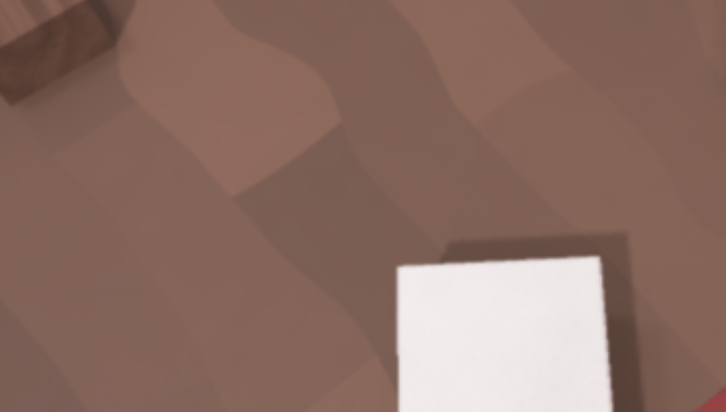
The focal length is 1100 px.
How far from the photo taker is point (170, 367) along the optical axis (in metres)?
0.24

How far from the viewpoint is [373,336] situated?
0.785 ft

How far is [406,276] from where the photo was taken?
0.21 m

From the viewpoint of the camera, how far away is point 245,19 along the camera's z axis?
0.926 feet

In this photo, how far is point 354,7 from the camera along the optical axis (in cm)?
27.9
